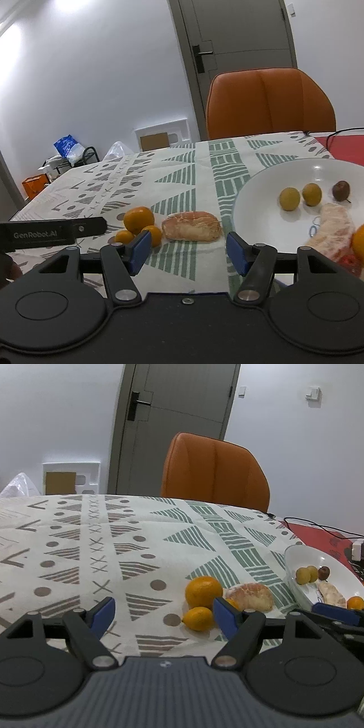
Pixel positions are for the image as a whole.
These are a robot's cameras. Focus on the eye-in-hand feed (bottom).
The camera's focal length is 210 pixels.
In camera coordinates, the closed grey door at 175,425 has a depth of 141 cm.
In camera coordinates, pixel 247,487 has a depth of 79 cm.
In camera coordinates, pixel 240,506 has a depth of 81 cm.
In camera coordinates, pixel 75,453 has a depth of 128 cm.
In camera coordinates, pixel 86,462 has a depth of 133 cm.
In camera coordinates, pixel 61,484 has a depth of 132 cm.
